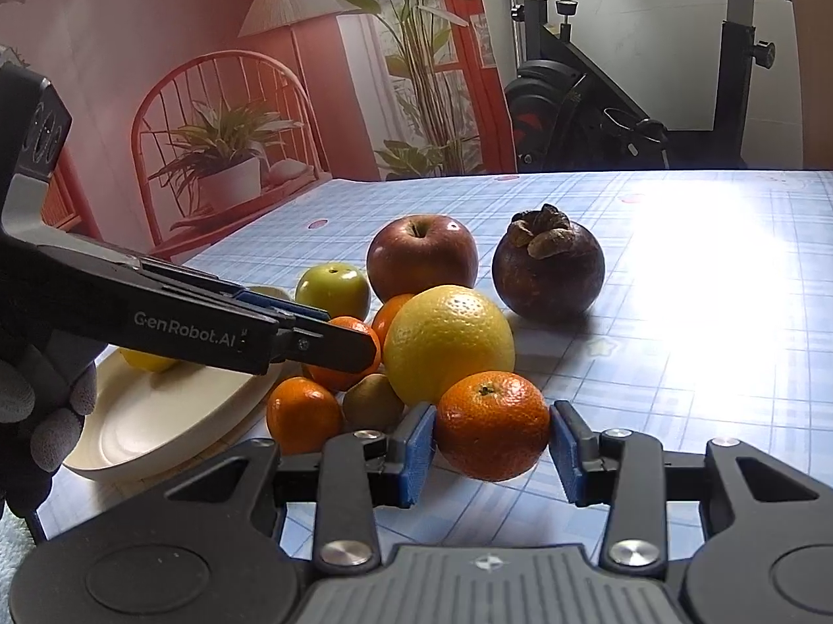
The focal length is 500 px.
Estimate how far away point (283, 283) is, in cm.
40.2
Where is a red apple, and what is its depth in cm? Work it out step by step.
Location: (417, 253)
Edge pixels: (367, 263), (475, 245)
Span in pixels = √((475 − 367)² + (263 − 245)²) = 109 px
Actual span ≈ 6.3 cm
Distance from the camera = focal length × actual span ÷ span in pixels = 500 × 6.3 ÷ 109 = 28.9 cm
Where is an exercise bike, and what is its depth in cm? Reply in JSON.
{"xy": [575, 119], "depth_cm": 117.8}
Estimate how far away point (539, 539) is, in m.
0.147
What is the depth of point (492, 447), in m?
0.120
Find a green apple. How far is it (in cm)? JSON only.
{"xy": [336, 288], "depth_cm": 28.0}
